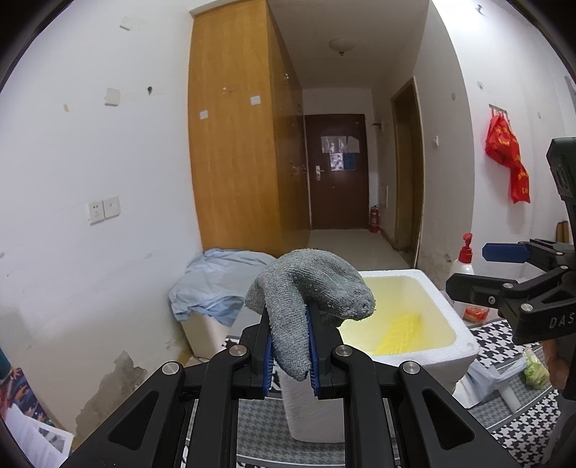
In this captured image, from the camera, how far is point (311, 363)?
0.085 meters

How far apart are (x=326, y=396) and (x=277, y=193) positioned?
1.317m

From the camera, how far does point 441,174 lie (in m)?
1.403

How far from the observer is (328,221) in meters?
3.853

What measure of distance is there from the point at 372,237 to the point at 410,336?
3.304 metres

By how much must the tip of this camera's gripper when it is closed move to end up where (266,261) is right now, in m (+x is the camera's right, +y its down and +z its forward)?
(-0.139, 0.034, 1.224)

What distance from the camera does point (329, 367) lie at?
0.075 meters

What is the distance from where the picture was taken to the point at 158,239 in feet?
3.441

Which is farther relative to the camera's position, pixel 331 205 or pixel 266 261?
pixel 331 205

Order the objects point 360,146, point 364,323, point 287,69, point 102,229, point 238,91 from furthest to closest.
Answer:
point 360,146 > point 287,69 > point 238,91 > point 102,229 > point 364,323

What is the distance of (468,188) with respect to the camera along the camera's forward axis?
41.91 inches

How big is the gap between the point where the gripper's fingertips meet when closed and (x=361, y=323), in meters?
0.211

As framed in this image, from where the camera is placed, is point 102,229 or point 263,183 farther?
point 263,183

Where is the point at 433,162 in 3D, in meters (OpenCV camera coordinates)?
(1.235, -0.759, 1.507)

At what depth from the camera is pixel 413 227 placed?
7.651 ft

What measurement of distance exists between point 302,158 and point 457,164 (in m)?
2.210

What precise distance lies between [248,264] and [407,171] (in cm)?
225.7

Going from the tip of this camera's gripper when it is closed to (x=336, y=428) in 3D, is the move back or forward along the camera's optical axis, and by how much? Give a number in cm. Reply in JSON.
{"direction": "forward", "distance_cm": 4.5}

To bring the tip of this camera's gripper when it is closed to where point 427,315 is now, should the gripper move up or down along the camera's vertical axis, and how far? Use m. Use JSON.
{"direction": "down", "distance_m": 0.042}

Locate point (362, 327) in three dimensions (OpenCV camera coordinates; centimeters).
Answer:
(10.6, 11.2, 29.9)

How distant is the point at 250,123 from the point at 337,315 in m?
1.360

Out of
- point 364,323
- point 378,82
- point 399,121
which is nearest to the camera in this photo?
point 364,323

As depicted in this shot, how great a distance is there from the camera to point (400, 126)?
216.1 centimetres

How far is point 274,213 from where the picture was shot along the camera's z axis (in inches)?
53.72

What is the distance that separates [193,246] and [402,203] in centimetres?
242.3

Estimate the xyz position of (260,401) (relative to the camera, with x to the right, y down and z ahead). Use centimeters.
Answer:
(-4.2, 22.2, 26.8)

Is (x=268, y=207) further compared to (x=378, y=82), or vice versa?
(x=378, y=82)
